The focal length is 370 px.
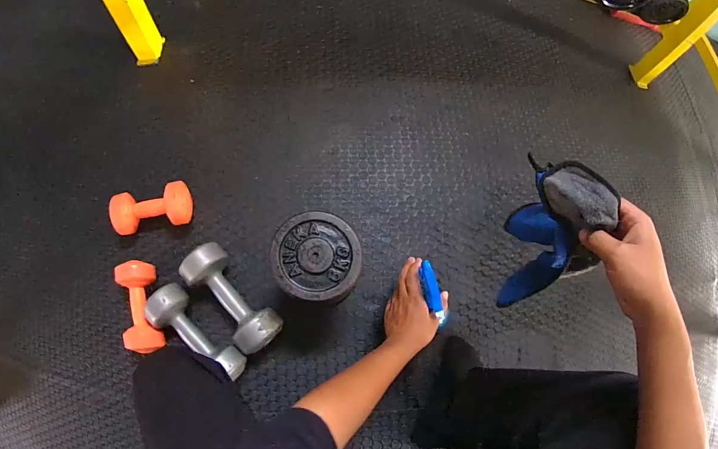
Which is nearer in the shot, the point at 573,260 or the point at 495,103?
the point at 573,260

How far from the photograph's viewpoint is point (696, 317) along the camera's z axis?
799mm

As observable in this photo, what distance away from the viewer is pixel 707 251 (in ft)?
2.767

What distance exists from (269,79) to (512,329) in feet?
2.579

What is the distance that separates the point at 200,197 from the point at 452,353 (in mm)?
615

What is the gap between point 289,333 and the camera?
0.680m

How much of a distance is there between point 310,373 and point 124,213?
0.481m

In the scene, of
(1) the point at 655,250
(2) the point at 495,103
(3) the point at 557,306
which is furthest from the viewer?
(2) the point at 495,103

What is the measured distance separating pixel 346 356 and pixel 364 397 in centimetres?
25.2

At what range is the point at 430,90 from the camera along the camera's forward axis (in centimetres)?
83.6

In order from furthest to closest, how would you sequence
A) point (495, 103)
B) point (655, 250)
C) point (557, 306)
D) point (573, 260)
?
point (495, 103)
point (557, 306)
point (573, 260)
point (655, 250)

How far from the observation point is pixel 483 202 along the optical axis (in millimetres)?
789

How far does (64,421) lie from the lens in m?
0.550

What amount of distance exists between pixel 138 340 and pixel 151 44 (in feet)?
2.240

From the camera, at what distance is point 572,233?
0.337 meters

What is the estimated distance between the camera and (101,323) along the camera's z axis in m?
0.643

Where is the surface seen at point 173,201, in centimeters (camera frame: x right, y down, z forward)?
(-35.4, -3.6, 64.7)

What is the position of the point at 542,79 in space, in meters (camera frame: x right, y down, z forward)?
(0.525, -0.399, 0.900)

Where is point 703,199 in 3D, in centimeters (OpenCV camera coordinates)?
(121.1, -3.9, 87.5)

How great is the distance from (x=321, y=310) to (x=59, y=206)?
2.214 ft

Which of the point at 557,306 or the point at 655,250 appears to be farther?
the point at 557,306

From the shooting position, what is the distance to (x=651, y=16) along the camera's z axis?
0.689 metres
